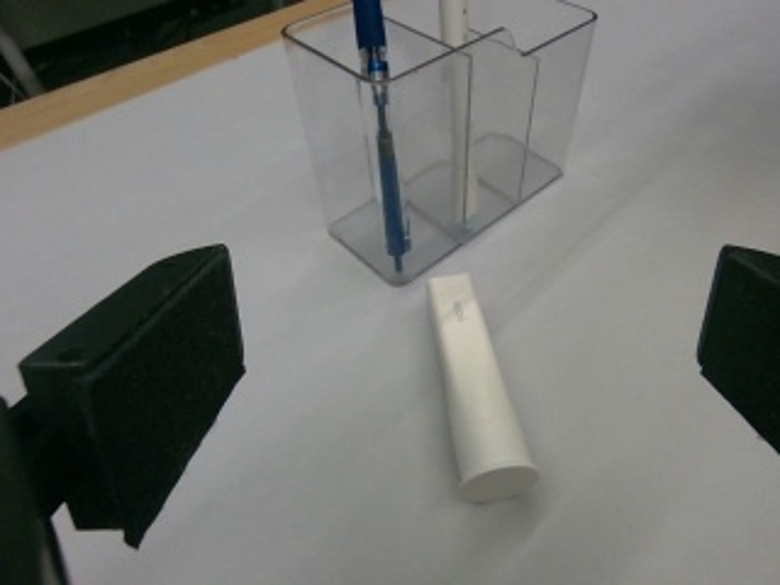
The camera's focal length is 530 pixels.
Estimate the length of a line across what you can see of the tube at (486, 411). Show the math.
Actual span ≈ 9.0 cm
Endpoints: (463, 275), (502, 498)
Span in pixels = √((502 − 463)² + (498 − 275)²) = 226 px
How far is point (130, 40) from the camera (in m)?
1.849
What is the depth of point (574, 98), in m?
0.257
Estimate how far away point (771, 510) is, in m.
0.178
